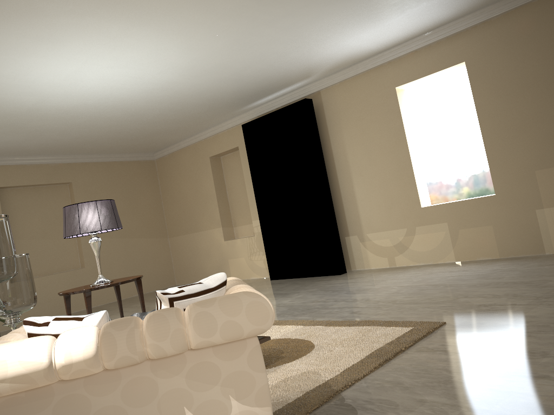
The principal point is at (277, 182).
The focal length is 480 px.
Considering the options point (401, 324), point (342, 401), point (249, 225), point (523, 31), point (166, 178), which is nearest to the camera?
point (342, 401)

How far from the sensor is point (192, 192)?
309 inches

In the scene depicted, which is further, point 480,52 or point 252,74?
point 252,74

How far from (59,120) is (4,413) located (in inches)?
190

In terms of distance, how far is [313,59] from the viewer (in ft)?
16.7

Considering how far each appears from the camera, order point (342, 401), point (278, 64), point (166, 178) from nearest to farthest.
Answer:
point (342, 401)
point (278, 64)
point (166, 178)

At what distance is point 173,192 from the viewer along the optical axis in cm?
822

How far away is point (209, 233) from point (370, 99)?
3534mm

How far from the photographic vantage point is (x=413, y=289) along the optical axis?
3858 millimetres

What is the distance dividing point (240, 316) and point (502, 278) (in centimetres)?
297

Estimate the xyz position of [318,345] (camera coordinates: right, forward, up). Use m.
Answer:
(0.24, 2.71, -0.92)

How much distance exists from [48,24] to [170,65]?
1306mm

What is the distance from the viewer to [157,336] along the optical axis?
4.24ft

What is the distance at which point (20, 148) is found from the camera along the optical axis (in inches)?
255

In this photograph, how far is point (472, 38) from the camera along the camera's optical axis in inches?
183

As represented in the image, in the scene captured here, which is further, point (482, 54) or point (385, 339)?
point (482, 54)

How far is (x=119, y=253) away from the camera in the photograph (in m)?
7.72

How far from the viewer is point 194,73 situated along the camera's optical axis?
15.8 feet

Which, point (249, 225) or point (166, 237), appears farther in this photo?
point (166, 237)

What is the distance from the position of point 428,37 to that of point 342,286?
2.68m

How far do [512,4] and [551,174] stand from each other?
157 cm

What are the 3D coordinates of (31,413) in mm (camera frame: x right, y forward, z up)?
(-645, 1259, -609)

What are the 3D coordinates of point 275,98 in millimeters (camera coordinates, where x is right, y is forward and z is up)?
(-18, 6356, 1113)
